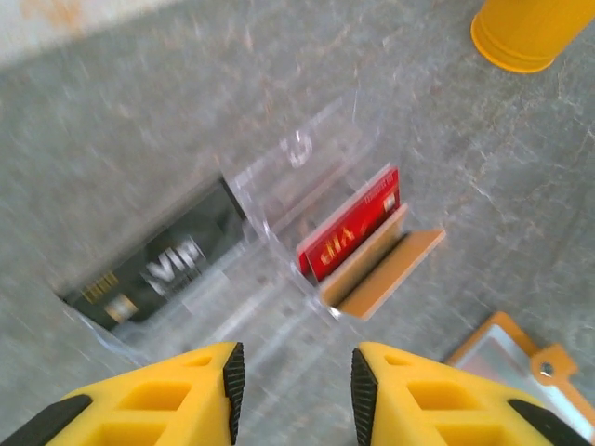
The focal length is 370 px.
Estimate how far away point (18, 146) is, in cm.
30.4
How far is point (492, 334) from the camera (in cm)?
27.0
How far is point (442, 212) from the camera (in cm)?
31.0
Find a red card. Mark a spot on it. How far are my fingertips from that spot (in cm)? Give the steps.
Where the fingertips would meet: at (297, 359), depth: about 9.4 cm
Red card: at (346, 229), depth: about 23.2 cm
Forward = object depth - fingertip depth = 23.2 - 9.4 = 13.8 cm
Right of the fingertips: about 3.3 cm
Down from the fingertips: about -3.1 cm
Straight-line distance = sqrt(forward^2 + right^2 + down^2) = sqrt(13.8^2 + 3.3^2 + (-3.1)^2) = 14.5 cm
